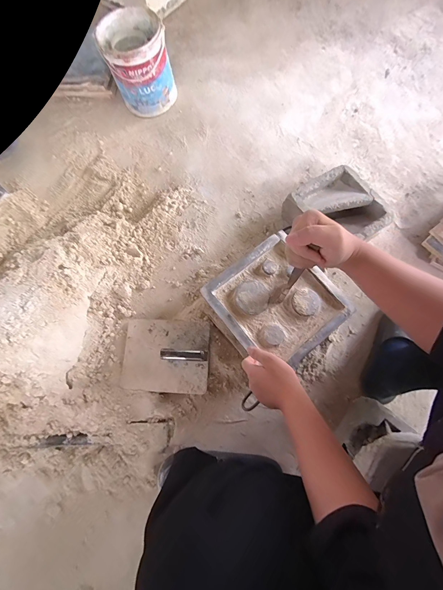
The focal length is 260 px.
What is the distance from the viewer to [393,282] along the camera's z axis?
31.6cm

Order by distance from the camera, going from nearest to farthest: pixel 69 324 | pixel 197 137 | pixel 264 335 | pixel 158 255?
pixel 264 335
pixel 69 324
pixel 158 255
pixel 197 137

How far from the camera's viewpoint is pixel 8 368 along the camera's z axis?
1.711 ft

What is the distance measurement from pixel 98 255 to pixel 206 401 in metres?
0.44

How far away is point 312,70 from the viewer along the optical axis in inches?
33.02

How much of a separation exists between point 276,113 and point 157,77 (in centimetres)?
36.5

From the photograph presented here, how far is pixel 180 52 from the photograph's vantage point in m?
0.88

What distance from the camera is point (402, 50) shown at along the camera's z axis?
890mm

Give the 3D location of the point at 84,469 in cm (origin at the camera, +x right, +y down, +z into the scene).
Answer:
(-29.6, 37.7, 58.1)

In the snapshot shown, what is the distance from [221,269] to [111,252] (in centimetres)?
28.7

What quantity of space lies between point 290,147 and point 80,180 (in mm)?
645

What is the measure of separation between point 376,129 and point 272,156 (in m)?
0.35

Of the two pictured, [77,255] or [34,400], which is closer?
[34,400]

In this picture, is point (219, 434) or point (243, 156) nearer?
point (219, 434)

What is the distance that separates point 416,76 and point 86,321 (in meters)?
1.30

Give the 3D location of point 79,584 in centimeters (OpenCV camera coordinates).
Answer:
(-28.0, 57.2, 53.7)

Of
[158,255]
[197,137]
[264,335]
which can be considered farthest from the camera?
[197,137]

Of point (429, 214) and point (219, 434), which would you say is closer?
point (219, 434)

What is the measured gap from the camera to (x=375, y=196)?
0.65m

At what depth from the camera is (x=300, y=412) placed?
35.7 centimetres

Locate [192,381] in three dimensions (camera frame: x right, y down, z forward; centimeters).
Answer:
(-6.6, 19.8, 61.5)

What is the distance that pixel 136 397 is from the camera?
24.08 inches

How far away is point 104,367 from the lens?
64.1cm
